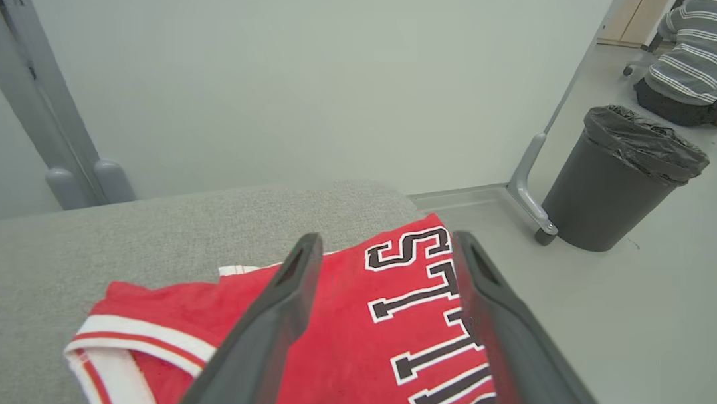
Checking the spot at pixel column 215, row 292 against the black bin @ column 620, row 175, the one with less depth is the spot at pixel column 215, row 292.
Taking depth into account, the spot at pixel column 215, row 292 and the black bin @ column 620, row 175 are 85 cm apart.
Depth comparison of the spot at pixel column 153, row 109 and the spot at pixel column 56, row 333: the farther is the spot at pixel column 153, row 109.
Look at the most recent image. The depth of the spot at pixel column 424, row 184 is 88 cm.
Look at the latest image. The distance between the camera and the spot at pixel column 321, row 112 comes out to 63 cm.
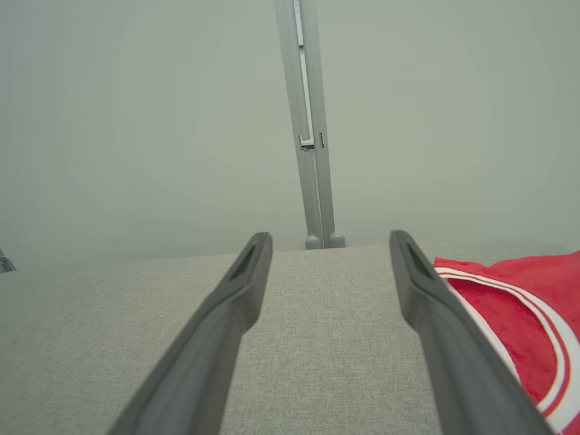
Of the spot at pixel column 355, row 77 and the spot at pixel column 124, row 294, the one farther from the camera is the spot at pixel column 355, row 77.
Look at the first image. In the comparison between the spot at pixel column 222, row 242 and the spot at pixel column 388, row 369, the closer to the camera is the spot at pixel column 388, row 369.
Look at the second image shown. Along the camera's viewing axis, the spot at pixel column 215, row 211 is 80 cm out.
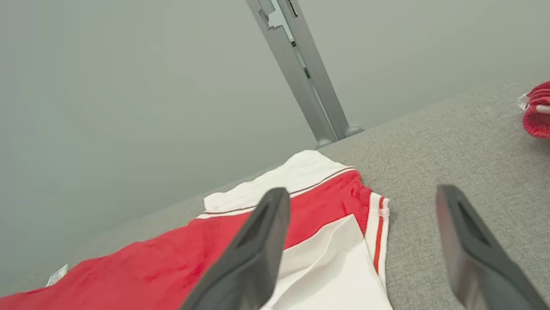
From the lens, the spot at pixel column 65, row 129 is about 79 cm away.
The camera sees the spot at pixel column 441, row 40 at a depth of 63 cm.
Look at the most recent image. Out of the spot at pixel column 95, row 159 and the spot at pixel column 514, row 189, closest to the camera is the spot at pixel column 514, row 189.
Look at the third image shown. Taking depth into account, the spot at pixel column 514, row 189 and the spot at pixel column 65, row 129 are 80 cm apart.
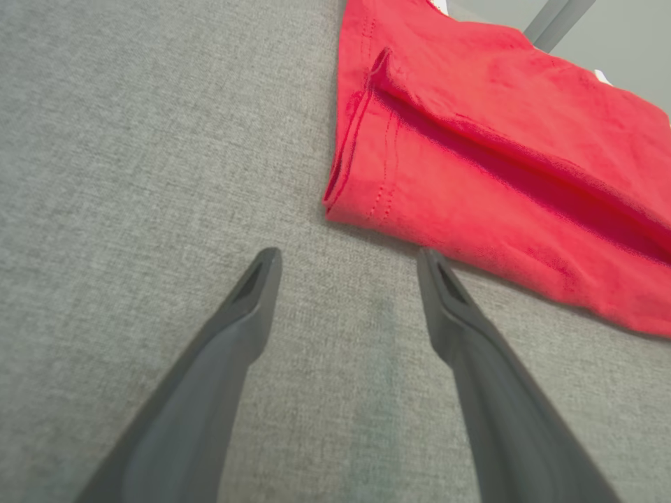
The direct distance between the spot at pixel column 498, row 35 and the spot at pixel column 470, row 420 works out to 26 cm.
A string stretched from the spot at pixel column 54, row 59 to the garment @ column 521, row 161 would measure 19 cm.
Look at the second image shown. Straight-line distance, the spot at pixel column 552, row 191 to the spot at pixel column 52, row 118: 122 cm.
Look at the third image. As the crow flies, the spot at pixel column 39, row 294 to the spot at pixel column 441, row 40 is 67 cm.
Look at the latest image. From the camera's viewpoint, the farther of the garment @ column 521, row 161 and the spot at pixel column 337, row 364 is the garment @ column 521, row 161.
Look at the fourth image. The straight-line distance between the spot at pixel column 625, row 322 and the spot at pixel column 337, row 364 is 13 cm.
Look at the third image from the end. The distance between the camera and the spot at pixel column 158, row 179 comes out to 79 cm.
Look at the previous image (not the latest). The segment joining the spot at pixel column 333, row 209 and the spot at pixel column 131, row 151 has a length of 61 cm.
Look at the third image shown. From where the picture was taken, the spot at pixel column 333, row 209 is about 29 cm away.
